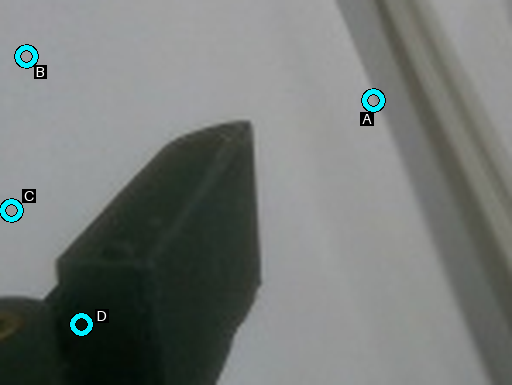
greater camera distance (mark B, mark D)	mark B
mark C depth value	9.3 inches
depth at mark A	9.6 inches
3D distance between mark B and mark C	2.3 inches
